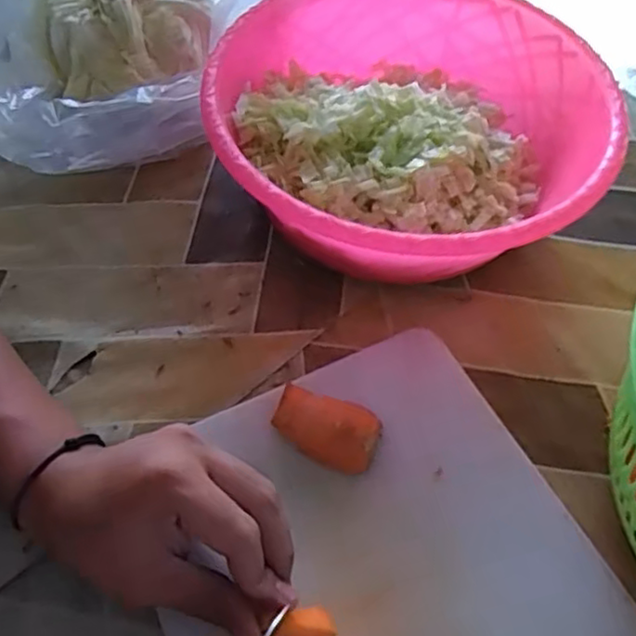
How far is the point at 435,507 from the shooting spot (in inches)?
13.47

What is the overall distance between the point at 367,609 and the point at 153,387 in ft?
0.525

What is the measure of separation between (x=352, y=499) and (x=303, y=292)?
5.27 inches

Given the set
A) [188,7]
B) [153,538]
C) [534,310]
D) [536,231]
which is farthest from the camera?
[188,7]

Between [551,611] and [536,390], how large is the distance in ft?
0.384

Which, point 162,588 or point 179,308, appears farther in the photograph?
point 179,308

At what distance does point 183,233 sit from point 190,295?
0.153ft

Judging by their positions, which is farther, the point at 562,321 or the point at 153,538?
the point at 562,321

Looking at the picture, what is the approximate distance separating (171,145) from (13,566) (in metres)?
0.279

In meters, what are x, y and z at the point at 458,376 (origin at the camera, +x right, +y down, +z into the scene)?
(0.078, 0.032, 0.381)

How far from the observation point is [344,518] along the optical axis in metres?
0.332

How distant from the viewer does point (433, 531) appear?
33.6cm

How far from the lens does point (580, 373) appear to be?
1.287ft

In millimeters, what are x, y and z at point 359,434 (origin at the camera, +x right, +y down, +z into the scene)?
(20, 58, 336)

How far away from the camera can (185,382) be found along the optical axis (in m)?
0.374

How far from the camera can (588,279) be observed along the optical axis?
44.9 cm

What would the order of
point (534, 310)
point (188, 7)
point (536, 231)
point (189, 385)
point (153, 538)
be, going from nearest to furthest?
point (153, 538) < point (536, 231) < point (189, 385) < point (534, 310) < point (188, 7)

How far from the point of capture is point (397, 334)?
1.293 ft

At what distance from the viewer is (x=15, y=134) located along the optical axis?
0.408m

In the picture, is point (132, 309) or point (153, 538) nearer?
point (153, 538)

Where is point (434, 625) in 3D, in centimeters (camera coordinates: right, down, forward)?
(5.2, 13.9, 31.3)

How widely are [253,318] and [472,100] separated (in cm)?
21.0

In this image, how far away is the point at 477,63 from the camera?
1.548ft
